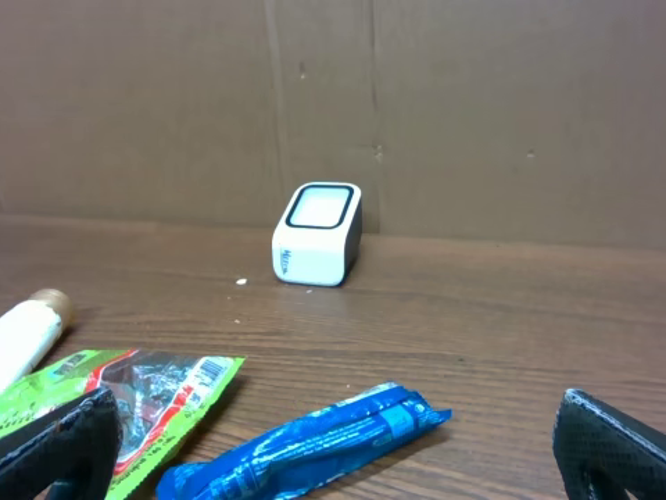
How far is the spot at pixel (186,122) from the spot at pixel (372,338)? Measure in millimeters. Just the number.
473
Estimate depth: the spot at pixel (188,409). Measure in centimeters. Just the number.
33.4
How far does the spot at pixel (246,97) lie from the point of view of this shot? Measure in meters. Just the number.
0.651
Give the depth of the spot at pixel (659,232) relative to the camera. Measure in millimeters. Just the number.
545
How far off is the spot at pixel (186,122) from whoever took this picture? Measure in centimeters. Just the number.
70.2
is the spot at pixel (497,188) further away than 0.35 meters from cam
Yep.
